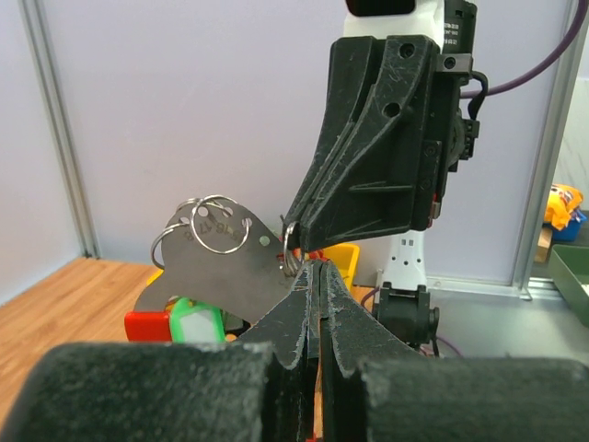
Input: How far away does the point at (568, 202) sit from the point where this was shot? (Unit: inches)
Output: 109.3 inches
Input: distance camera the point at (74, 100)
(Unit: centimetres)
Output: 90.9 centimetres
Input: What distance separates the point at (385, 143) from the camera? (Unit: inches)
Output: 7.8 inches
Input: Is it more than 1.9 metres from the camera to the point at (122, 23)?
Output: Nope
